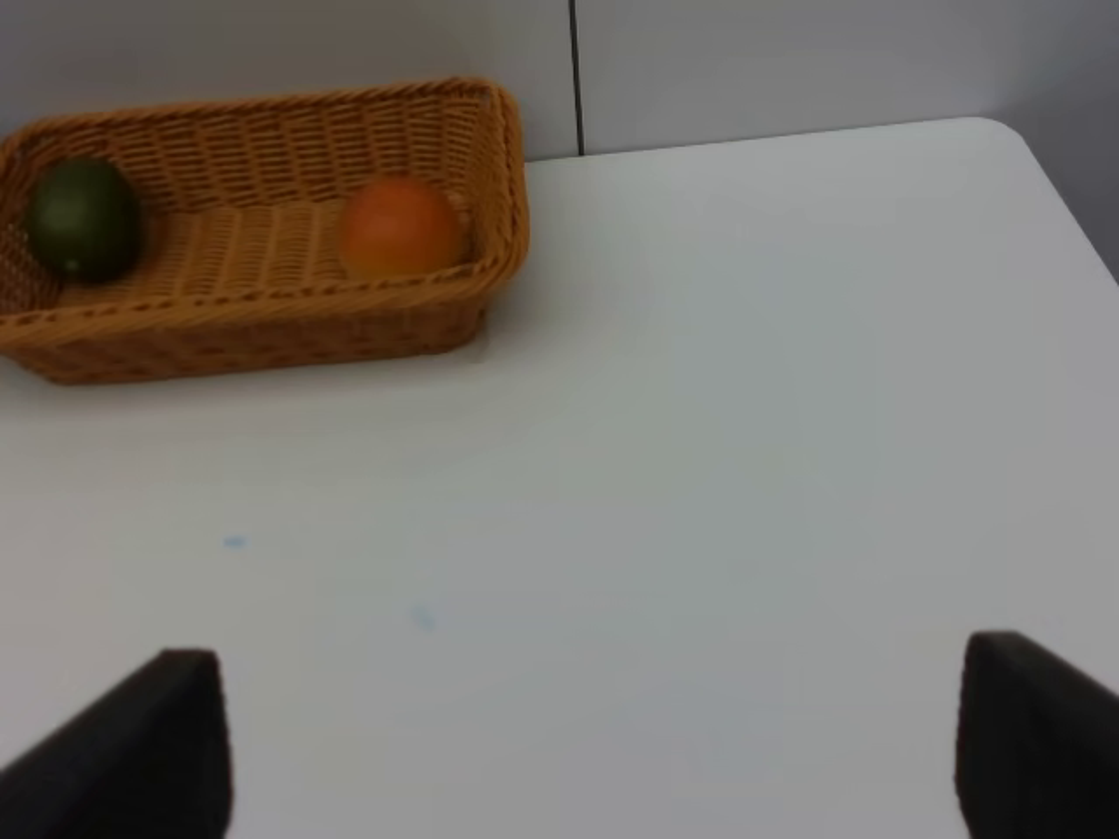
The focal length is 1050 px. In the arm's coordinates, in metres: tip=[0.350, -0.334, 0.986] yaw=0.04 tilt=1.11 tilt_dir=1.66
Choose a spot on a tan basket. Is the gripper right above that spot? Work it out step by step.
Tan basket: pixel (264, 332)
Going straight down, the gripper lands: below the image
Gap right in the image ≈ -0.168 m
Gap up in the image ≈ 0.317 m
Image right, in the arm's axes = (cos(yaw), sin(yaw)) = (cos(0.04), sin(0.04)) = (0.999, 0.040)
Image up, in the arm's axes = (-sin(yaw), cos(yaw)) = (-0.040, 0.999)
Move = gap right × image right + gap up × image up = -0.168 × (0.999, 0.040) + 0.317 × (-0.040, 0.999) = (-0.181, 0.310) m
Target = tip + move = (0.350, -0.334) + (-0.181, 0.310) = (0.169, -0.024) m
Length of the move = √((-0.181)² + 0.310²) = 0.359 m
Lined up (within 0.02 m)? 0.359 ≥ 0.02, so no
